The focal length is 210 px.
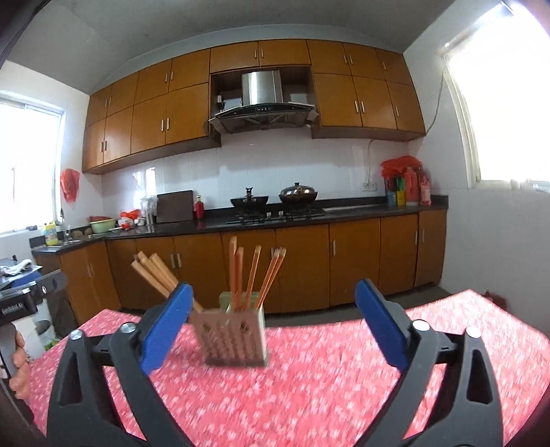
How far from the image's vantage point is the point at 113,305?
142.4 cm

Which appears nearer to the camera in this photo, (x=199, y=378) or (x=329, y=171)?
(x=199, y=378)

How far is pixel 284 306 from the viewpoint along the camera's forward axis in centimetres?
153.7

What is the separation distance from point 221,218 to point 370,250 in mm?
1257

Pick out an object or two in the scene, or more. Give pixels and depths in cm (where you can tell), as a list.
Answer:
- holder (234, 339): 33.3 cm
- red patterned cloth (327, 395): 25.6 cm
- dark counter (344, 211)

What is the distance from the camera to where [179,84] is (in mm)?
1481

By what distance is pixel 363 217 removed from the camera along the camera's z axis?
1445 millimetres

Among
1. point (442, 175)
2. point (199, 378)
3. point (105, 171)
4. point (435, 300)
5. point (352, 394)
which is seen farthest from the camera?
point (105, 171)

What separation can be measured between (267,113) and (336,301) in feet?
5.12

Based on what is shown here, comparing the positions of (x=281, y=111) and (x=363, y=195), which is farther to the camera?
(x=363, y=195)

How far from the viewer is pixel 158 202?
1917 mm

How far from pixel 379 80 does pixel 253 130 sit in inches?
52.94

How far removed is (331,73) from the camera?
4.900 feet

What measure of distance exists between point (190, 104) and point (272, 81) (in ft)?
2.42

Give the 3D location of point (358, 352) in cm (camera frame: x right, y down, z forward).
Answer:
(17.3, 26.6, 35.5)

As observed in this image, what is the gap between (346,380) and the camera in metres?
0.28

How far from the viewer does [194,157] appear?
1.94 metres

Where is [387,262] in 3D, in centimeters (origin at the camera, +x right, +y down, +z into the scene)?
(89.1, 30.5, 149.0)
